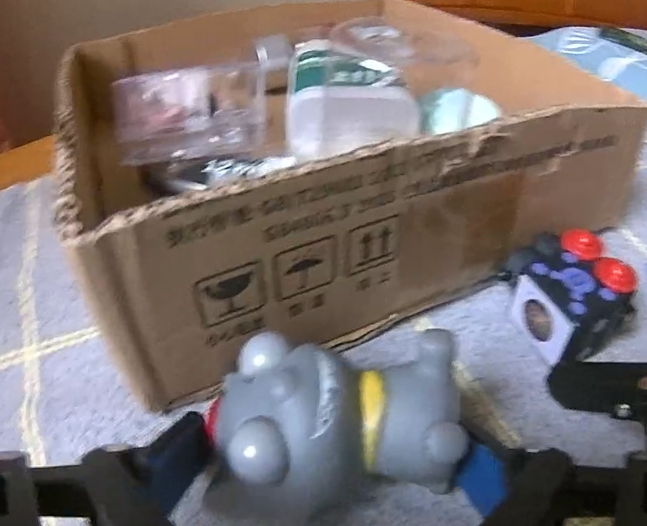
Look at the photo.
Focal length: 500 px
Camera distance of the cardboard box at <402, 167>? Measure in meters. Just the number. -> 0.145
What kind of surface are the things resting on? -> They are on a greyish-blue cloth with pale yellow lines.
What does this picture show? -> A gripper's jaws are around a grey toy animal with a yellow band, in front of an open cardboard box of mostly clear plastic items, with a small black item with red round parts to the right.
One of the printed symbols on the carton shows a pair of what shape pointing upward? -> Arrows
